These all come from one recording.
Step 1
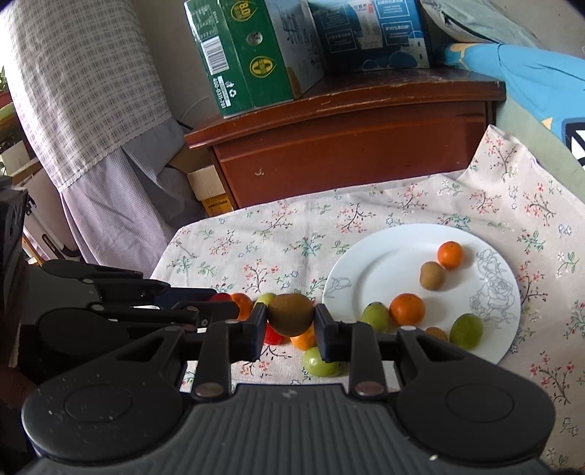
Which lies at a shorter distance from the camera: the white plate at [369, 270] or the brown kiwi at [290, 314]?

The brown kiwi.

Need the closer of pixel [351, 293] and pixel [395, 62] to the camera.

Pixel [351, 293].

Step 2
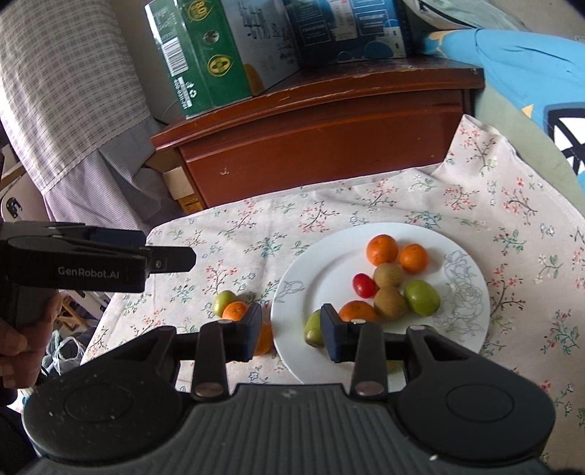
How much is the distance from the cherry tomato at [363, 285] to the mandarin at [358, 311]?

0.037 meters.

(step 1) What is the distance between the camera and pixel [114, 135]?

0.464 meters.

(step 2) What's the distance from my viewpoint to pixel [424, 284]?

0.210 meters.

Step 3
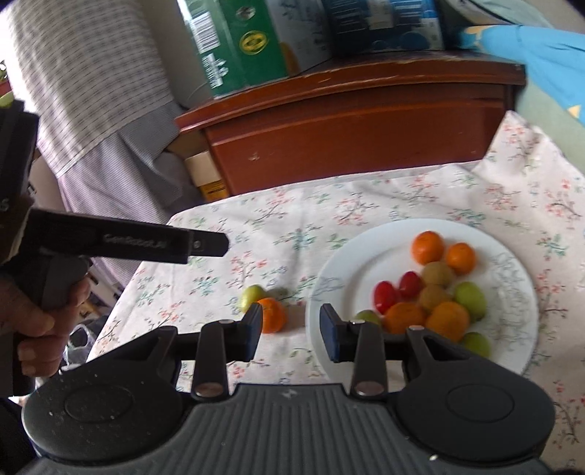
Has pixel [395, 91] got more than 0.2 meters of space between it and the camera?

Yes.

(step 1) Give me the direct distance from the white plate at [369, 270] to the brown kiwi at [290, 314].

0.175 meters.

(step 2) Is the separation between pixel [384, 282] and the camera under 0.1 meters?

No.

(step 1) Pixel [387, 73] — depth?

0.392 meters.

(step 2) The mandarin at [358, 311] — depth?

0.210 meters.

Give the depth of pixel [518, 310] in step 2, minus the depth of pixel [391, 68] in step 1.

-0.262 meters.

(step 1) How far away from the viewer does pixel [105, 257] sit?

0.574 meters.

